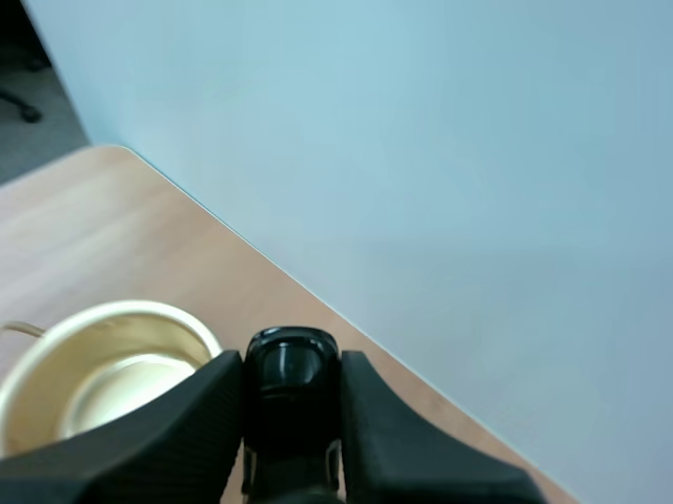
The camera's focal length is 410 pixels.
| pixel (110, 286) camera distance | 44.8 cm |
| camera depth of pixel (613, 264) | 20.5 cm |
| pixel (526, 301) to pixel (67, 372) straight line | 35.9 cm |
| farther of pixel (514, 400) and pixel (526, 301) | pixel (514, 400) |
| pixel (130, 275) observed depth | 45.9 cm |
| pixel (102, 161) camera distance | 56.8 cm |
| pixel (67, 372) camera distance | 33.5 cm |
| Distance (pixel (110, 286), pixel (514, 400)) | 42.1 cm |
